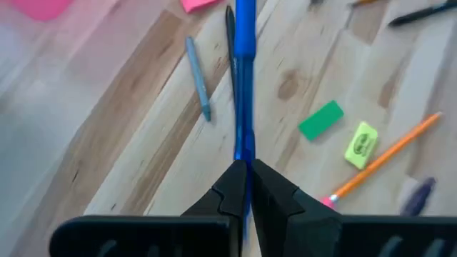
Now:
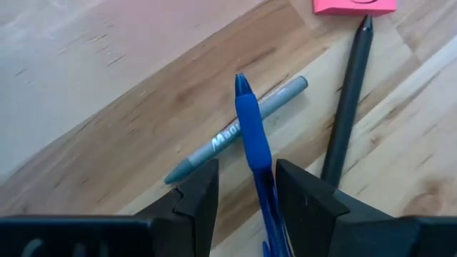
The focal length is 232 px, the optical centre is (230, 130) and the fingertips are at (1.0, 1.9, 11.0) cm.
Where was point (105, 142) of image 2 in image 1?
[105, 117]
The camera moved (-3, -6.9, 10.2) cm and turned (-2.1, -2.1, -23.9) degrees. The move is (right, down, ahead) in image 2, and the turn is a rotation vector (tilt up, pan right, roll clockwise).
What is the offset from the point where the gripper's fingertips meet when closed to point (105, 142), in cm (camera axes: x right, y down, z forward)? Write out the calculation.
Same point in image 1: (105, 117)
Lens distortion: small
Without the rotation = (105, 117) rotated by (2.1, 2.1, 23.9) degrees = (132, 62)
Parallax in y = 62 - 142 = -80 px
Pixels from centre = 62 - 130 = -68 px
Depth = (focal length × move down - pixels from centre × move ahead) / parallax = (232 × (-6.9) - (-68) × 10.2) / (-80) = (-1600.8 - (-693.6)) / (-80) = -907.2 / (-80) = 11.3 cm
Right of the camera = (x - centre x) × depth / focal length = (105 - 230) × 11.3 / 232 = -6.1 cm
Down from the camera = (y - centre y) × depth / focal length = (142 - 130) × 11.3 / 232 = 0.6 cm
Offset = (right, down, depth) - fingertips = (-6.1, 0.6, 11.3) - (1.0, 1.9, 11.0) = (-7.1, -1.3, 0.3) cm
Between the fingers? no
